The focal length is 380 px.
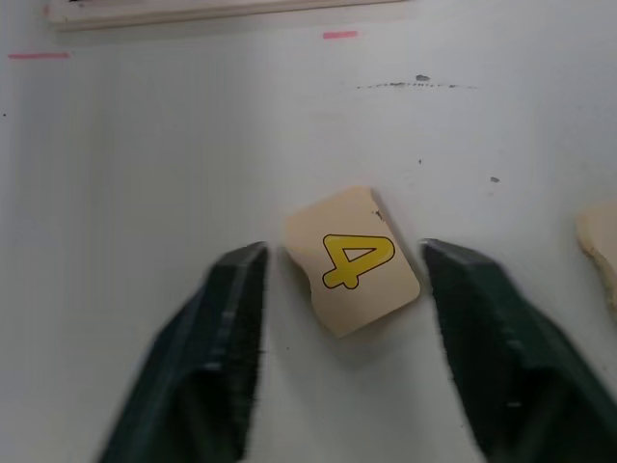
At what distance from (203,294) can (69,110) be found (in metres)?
0.094

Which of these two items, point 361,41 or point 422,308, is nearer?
point 422,308

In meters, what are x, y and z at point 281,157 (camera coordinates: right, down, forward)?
(-0.008, -0.021, 0.114)

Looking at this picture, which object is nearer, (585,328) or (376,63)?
(585,328)

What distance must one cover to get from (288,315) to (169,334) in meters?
0.038

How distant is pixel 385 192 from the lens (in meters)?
0.108

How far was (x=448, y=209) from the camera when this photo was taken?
0.104m

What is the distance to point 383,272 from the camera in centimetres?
9.9

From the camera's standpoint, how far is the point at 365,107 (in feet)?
0.380

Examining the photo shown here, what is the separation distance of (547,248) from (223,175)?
93 mm

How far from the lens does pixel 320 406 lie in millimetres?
92

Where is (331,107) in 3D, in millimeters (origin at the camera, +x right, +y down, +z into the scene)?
(8, -38, 117)

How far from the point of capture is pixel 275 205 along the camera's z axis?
110mm

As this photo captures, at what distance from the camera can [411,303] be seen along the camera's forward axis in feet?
0.322

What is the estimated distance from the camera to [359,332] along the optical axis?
9.7 cm

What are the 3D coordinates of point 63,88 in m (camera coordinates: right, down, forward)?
(-0.084, -0.049, 0.128)

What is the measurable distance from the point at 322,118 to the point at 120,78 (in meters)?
0.071

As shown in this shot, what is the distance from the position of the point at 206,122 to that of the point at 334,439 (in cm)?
9.7

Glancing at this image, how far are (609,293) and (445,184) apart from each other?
0.050 metres

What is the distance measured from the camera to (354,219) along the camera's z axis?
0.344ft
